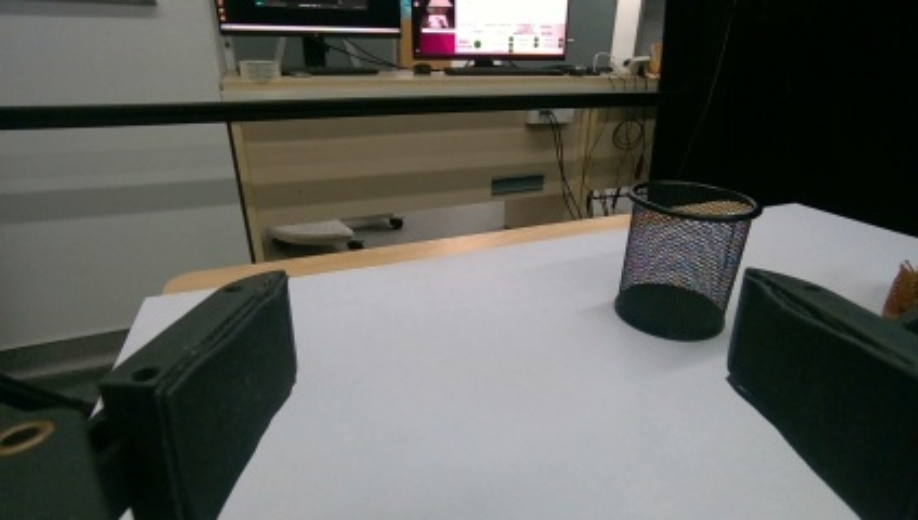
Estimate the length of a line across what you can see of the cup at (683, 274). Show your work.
Real size ≈ 12.5 cm
Opposite edges: (673, 339), (698, 185)
Size in pixels = √((698 − 673)² + (339 − 185)²) = 156 px
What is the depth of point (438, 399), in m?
0.284
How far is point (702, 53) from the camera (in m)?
1.363
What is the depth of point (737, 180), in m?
1.530
